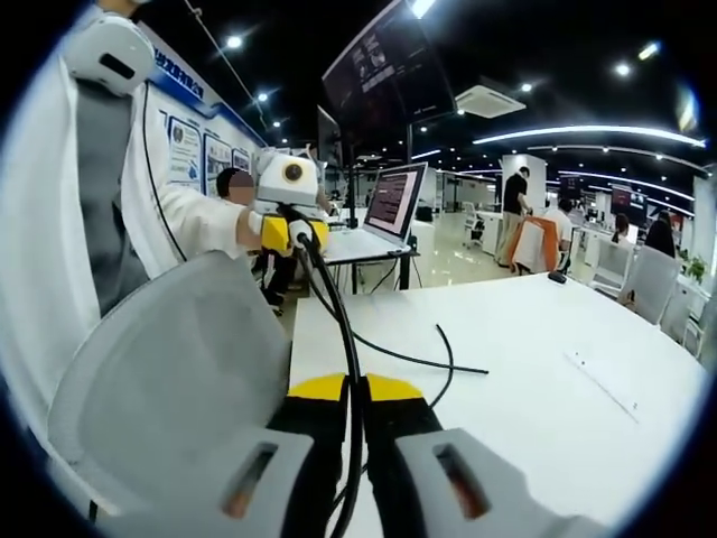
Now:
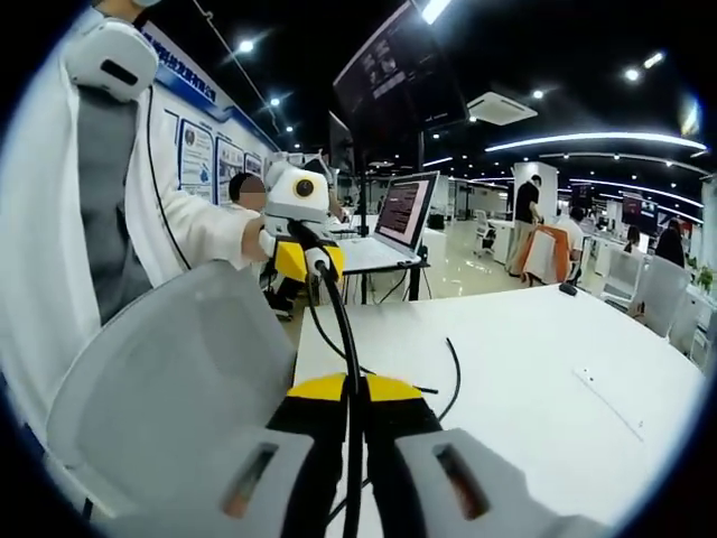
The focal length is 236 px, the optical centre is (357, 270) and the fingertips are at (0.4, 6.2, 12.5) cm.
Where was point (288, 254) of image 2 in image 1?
[273, 228]
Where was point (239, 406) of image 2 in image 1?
[236, 402]
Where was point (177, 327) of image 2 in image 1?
[175, 319]
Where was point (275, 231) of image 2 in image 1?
[263, 210]
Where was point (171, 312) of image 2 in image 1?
[169, 302]
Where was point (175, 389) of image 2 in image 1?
[174, 382]
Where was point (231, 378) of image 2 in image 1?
[228, 372]
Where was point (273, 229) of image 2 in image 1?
[262, 209]
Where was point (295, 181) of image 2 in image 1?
[284, 165]
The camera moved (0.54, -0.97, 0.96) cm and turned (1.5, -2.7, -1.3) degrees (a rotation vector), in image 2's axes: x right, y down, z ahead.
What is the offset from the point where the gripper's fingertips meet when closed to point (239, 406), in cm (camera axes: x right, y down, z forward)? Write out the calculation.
In image 1: (236, 402)
Lens distortion: too large to triangulate
Depth ≈ 26.0 cm
Right of the camera ≈ -16.6 cm
Down from the camera ≈ 19.1 cm
Offset = (right, down, depth) − fingertips = (-16.6, 19.1, 26.0) − (0.4, 6.2, 12.5) = (-17.0, 12.9, 13.5) cm
Would closing now pinch that exact spot? no
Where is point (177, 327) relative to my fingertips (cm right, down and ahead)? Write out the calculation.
In image 1: (175, 319)
Lens distortion: noticeable, but triangulation still works here
With the camera's turn undone = (175, 319) rotated by (-1.5, 2.7, 1.3) degrees = (190, 320)
Shift in x = 190 − 177 = 13 px
Pixels from centre = 190 − 357 = -167 px
Depth = (focal length × move right − pixels from centre × move ahead) ÷ shift = (236 × 0.54 − (-167) × 0.96) ÷ 13 = (127.44 − (-160.32)) ÷ 13 = 287.76 ÷ 13 = 22.1 cm
Right of the camera ≈ -22.1 cm
Down from the camera ≈ 7.1 cm
Offset = (right, down, depth) − fingertips = (-22.1, 7.1, 22.1) − (0.4, 6.2, 12.5) = (-22.5, 0.9, 9.6) cm
Would closing now pinch that exact spot? no
